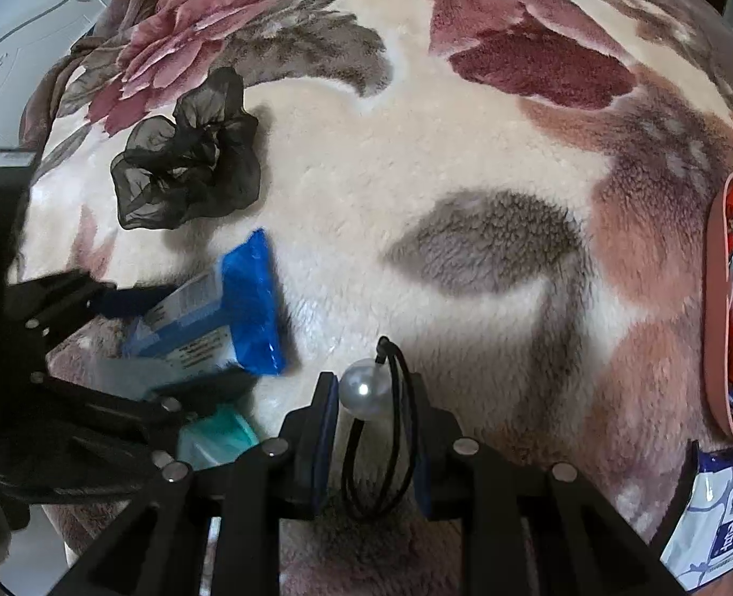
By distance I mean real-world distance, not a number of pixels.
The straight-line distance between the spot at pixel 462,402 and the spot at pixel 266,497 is 3 inches.
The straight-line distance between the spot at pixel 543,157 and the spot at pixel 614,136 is 2 inches.
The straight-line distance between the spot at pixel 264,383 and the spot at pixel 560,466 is 5 inches.
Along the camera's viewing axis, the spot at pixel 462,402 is 5 inches out.
